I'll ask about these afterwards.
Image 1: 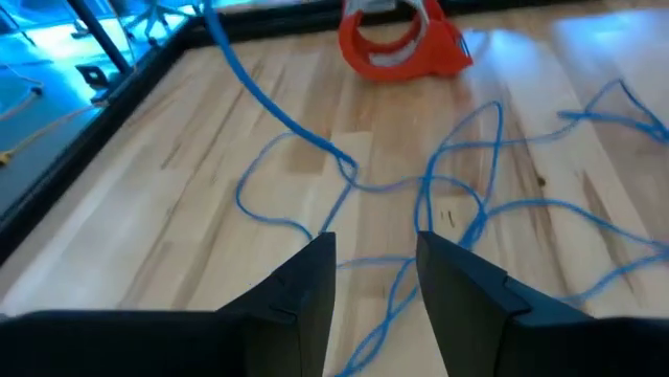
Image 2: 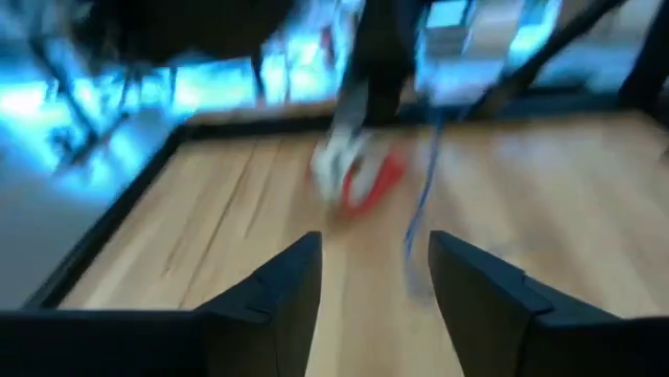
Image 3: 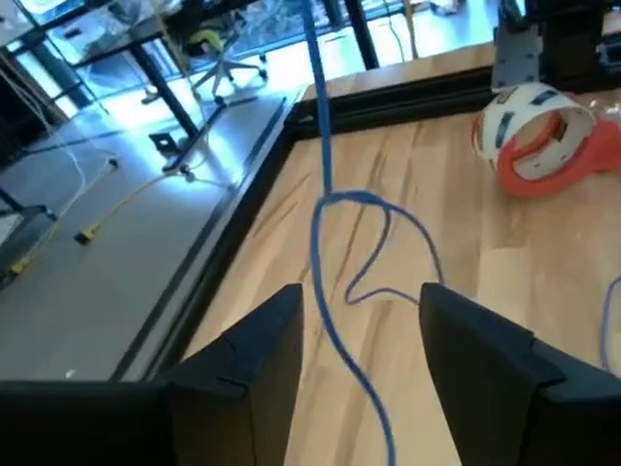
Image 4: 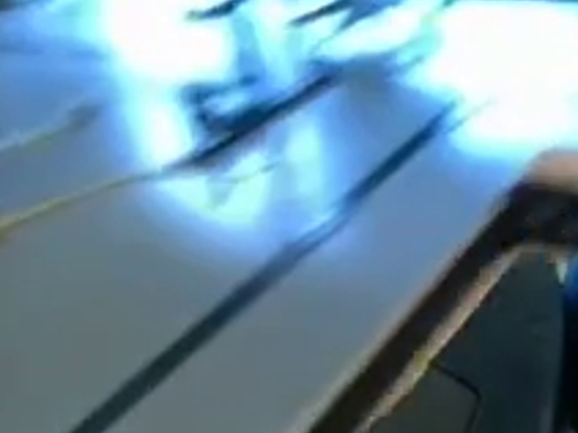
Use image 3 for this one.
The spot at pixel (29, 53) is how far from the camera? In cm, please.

~374.6 cm

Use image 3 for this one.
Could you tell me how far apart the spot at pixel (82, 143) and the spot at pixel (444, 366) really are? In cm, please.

~444.9 cm

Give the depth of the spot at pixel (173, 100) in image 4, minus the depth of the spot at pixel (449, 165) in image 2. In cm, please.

304.2 cm

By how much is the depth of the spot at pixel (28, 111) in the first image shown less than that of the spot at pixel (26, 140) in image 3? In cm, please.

151.2 cm

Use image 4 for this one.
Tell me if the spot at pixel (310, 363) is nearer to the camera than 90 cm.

no

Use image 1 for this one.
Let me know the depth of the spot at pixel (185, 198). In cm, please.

~30.5 cm

